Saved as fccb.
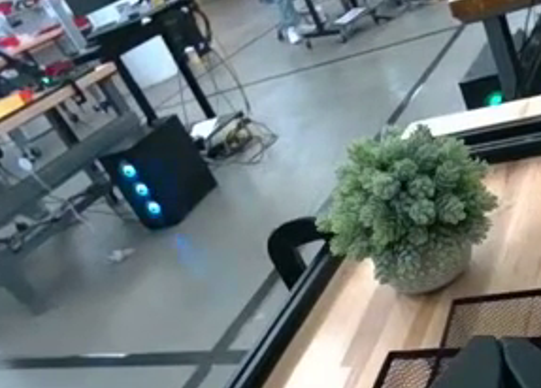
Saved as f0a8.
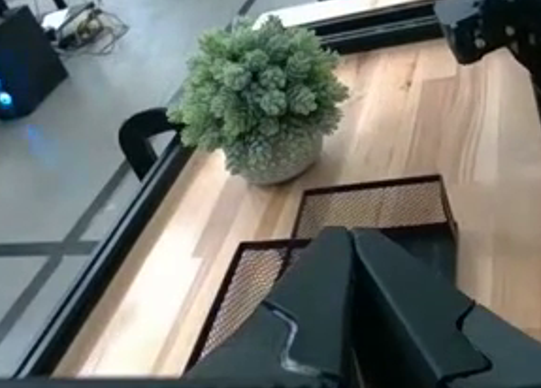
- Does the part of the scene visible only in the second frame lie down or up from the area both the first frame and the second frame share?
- Down
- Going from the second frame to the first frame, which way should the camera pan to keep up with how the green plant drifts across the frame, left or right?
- Right
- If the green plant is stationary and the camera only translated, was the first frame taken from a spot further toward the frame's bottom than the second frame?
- No
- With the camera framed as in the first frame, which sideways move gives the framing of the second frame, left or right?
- Right
